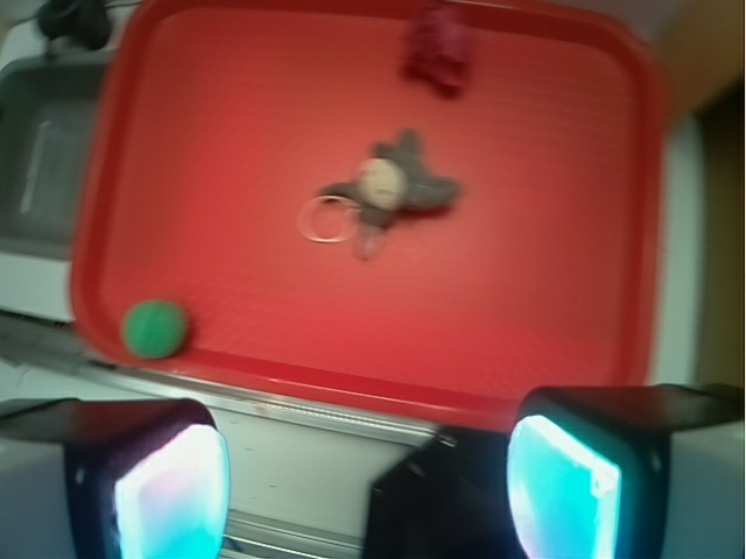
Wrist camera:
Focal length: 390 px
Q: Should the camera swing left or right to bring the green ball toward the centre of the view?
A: Left
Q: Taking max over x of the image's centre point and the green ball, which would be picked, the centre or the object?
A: The centre
